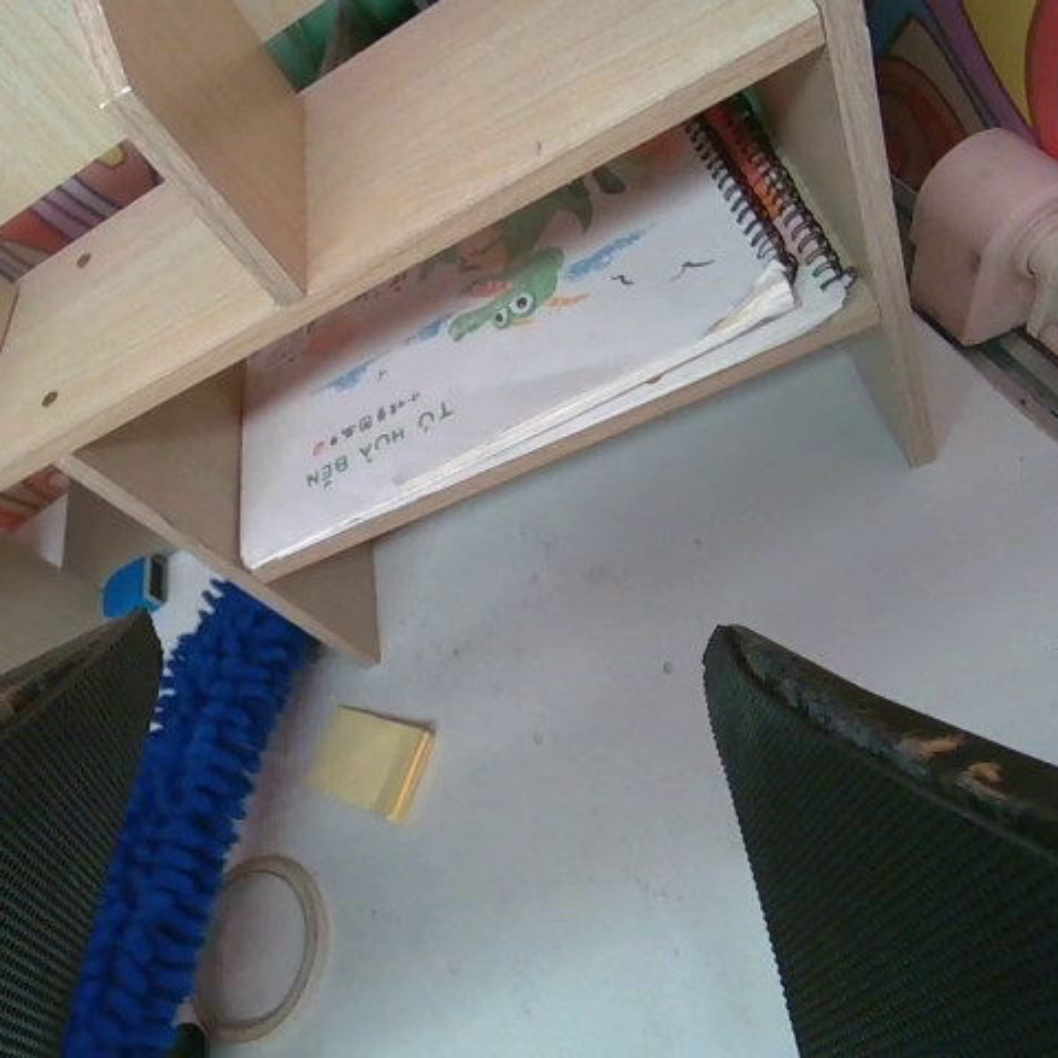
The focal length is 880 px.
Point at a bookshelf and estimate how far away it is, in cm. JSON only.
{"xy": [294, 199], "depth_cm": 33.3}
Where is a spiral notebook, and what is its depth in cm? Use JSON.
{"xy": [651, 265], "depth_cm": 38.4}
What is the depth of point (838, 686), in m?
0.111
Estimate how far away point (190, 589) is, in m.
0.662
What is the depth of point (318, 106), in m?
0.381
